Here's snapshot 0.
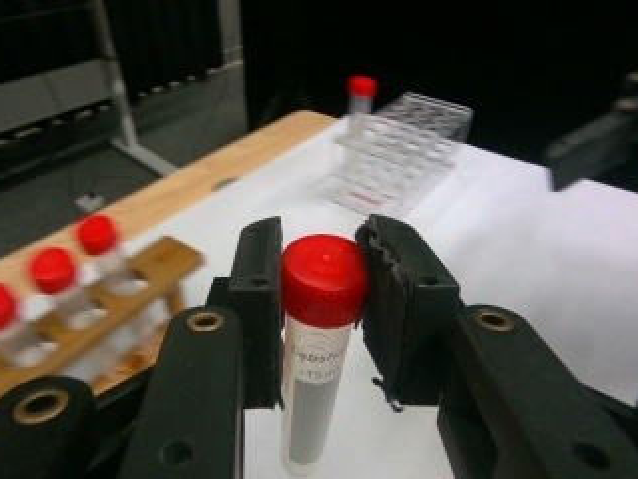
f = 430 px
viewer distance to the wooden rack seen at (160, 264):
25.7 cm
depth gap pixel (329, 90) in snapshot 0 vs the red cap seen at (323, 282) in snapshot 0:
139.1 cm
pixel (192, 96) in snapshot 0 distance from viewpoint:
230.1 cm
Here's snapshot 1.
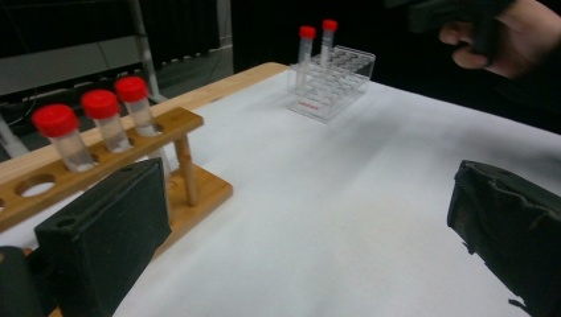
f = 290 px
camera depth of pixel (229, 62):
242.7 cm
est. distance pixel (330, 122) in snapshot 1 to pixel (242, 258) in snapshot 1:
27.3 cm
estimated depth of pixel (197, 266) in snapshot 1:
24.4 cm
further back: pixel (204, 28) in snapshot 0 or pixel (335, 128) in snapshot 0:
pixel (204, 28) in snapshot 0
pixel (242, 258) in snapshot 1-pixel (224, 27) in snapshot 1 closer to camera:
pixel (242, 258) in snapshot 1
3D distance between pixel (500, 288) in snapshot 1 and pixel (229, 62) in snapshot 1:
245.5 cm
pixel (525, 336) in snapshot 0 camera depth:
6.9 cm
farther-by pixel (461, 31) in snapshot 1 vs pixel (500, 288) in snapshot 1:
7.5 cm
